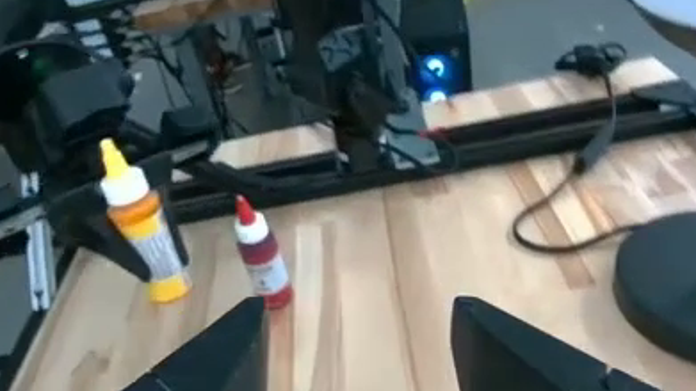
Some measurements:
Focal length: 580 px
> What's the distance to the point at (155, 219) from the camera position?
36.9 centimetres
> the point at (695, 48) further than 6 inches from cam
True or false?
true
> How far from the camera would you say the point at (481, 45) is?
304.4 centimetres
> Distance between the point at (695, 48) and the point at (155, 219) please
32.5 centimetres
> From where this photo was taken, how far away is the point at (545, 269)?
52.5 centimetres
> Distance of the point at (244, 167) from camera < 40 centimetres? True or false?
false
